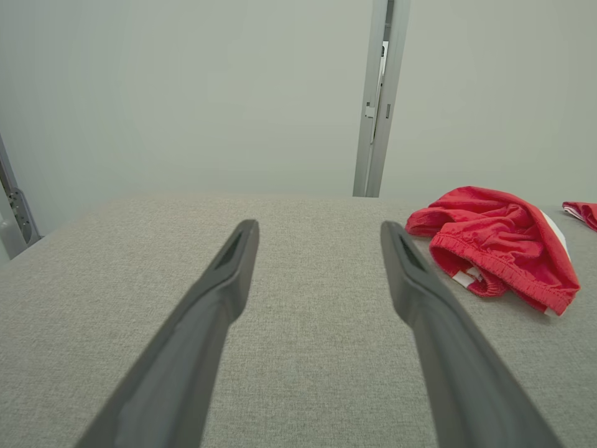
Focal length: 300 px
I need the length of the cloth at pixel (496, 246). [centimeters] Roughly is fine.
~19 cm.
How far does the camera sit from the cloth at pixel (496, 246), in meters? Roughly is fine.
~0.30 m.
